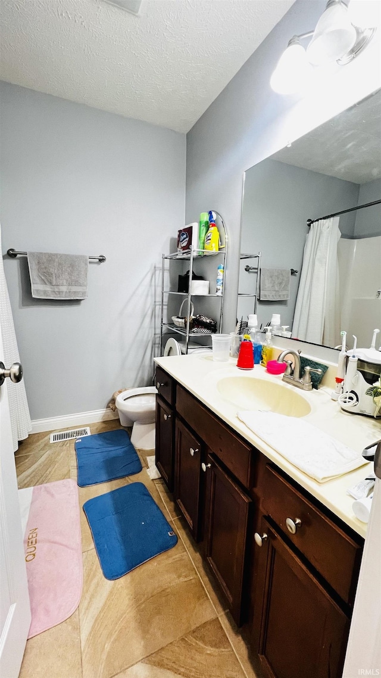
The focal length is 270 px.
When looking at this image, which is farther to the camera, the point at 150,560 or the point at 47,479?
the point at 47,479

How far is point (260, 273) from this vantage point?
154cm

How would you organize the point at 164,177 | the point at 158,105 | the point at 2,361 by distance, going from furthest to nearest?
the point at 164,177 → the point at 158,105 → the point at 2,361

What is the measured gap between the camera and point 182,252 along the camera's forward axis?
2.02 metres

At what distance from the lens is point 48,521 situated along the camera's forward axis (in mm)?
1435

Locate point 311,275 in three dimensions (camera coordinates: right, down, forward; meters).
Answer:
(0.55, -0.29, 1.23)

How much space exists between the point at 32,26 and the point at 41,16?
9 centimetres

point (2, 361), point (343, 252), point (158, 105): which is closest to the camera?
point (2, 361)

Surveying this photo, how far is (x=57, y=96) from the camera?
1.93 meters

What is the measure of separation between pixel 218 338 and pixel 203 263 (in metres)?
0.80

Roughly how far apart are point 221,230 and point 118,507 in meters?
1.82

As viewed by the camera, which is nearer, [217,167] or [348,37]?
[348,37]

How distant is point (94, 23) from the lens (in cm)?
136

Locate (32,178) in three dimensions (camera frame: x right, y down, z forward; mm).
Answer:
(-1134, -1151, 1950)

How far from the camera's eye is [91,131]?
2.05 metres

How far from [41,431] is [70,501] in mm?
890

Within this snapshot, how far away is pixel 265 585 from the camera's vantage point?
762mm

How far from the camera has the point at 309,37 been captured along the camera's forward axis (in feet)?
3.70

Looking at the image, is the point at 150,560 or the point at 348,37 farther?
the point at 150,560

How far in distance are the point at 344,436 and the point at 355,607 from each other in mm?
419

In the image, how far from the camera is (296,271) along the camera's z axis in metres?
1.30

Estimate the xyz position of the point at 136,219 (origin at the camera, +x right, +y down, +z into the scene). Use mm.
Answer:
(-456, -1010, 2301)

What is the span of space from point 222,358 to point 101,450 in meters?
1.22
